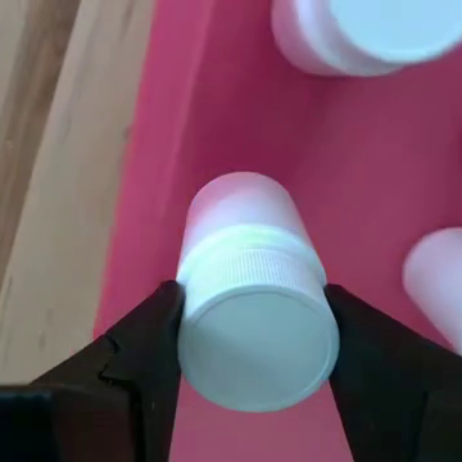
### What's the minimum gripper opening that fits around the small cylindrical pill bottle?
About 2.9 cm

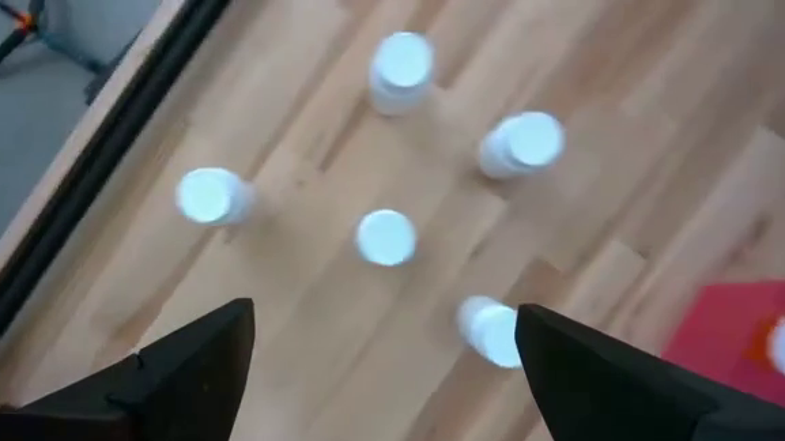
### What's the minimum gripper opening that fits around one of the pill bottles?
About 3.9 cm

